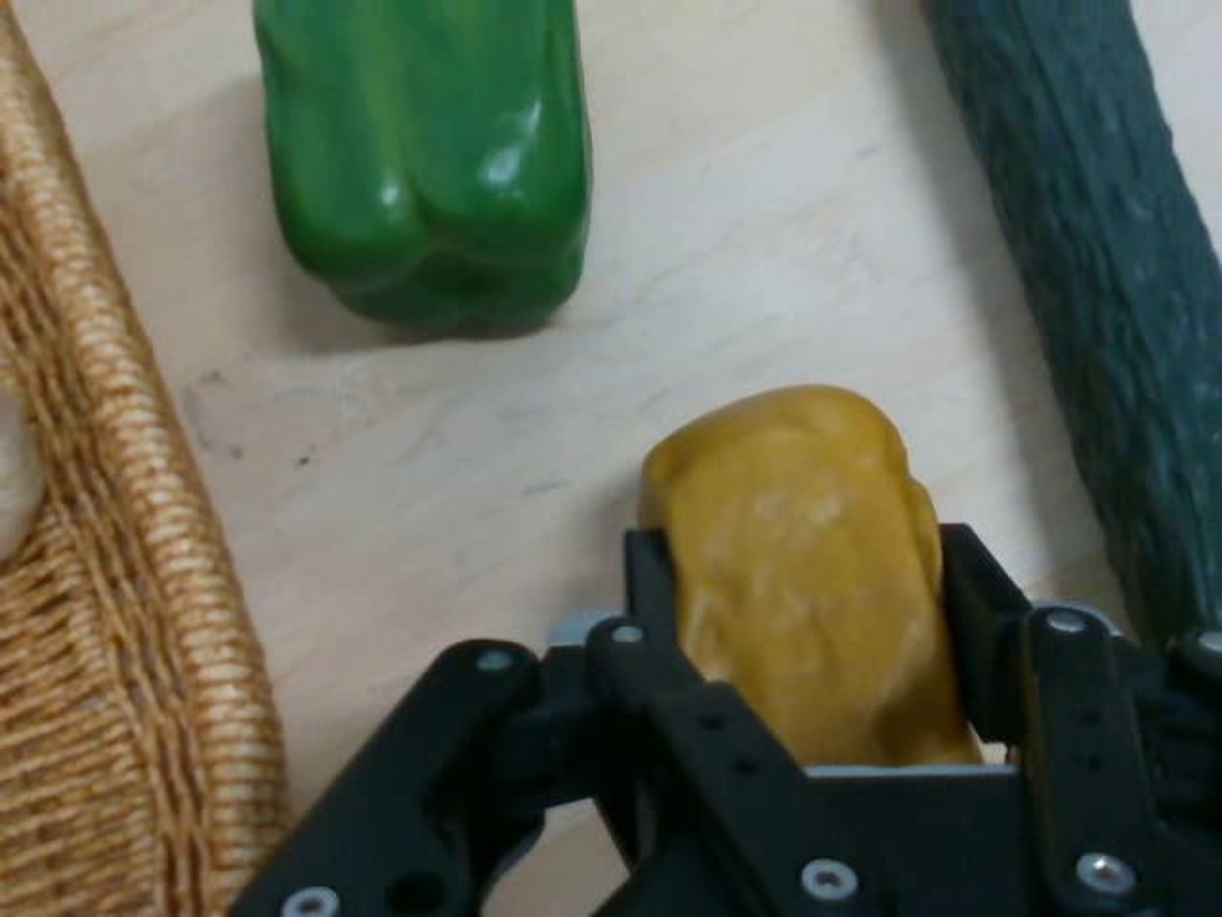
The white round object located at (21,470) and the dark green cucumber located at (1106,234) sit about 212 mm from each other.
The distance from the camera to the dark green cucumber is 221 mm.
